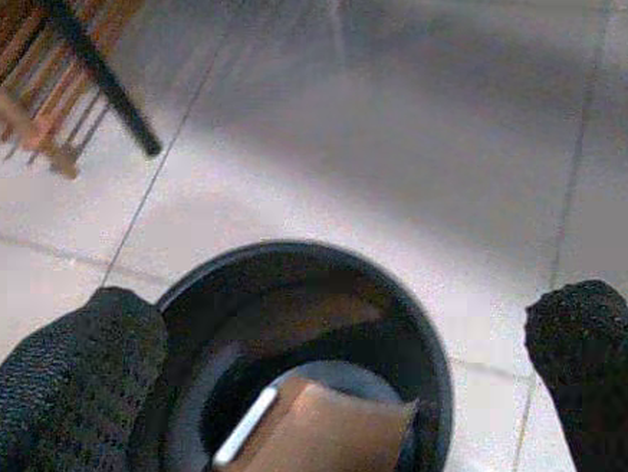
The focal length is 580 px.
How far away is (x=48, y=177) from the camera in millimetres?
854

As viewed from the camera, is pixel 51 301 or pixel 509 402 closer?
pixel 509 402

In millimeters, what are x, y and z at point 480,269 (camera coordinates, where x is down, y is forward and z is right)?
(40, 684, 194)

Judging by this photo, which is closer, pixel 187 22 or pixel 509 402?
pixel 509 402

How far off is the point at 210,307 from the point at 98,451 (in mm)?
409

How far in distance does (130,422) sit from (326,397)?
0.544 m

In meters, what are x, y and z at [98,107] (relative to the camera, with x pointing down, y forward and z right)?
(-0.196, 0.893, -0.330)

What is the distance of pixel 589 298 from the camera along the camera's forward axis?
0.301ft

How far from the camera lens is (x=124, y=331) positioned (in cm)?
8.6

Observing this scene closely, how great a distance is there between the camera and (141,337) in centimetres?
9.4

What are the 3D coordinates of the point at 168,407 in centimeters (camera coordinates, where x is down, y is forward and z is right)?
(14.8, 49.3, -12.6)

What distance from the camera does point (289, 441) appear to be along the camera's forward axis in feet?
1.938

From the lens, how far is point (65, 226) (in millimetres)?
815

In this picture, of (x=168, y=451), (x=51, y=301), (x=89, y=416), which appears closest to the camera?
(x=89, y=416)

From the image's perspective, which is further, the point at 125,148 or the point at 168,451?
the point at 125,148

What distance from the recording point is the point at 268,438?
59.3 cm

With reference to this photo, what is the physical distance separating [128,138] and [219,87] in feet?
0.505

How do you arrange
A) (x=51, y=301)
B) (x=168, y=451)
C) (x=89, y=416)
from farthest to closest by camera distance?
(x=51, y=301)
(x=168, y=451)
(x=89, y=416)

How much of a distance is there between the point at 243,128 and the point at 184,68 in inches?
6.16

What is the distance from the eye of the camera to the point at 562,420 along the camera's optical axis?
0.096m

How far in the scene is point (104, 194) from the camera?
32.50 inches

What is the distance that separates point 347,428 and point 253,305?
6.96 inches

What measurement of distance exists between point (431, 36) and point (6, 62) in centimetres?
60.6
